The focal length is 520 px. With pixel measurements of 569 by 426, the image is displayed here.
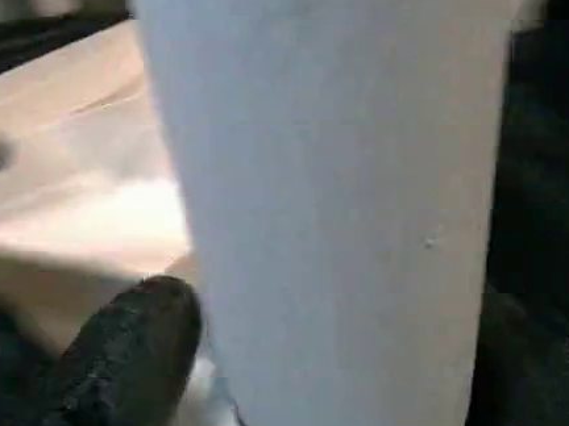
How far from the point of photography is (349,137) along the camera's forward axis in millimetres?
49

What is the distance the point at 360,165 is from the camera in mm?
50

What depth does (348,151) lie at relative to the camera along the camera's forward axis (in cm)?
4.9

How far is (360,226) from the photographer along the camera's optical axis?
0.05 meters

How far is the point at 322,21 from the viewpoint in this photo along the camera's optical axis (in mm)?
45

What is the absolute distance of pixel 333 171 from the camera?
1.97 inches

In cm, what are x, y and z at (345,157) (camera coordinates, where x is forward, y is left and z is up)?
(4.9, -0.6, 0.5)

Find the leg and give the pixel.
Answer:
(323,200)

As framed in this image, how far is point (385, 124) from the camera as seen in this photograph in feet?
0.16

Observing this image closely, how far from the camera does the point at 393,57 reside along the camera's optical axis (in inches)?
1.83
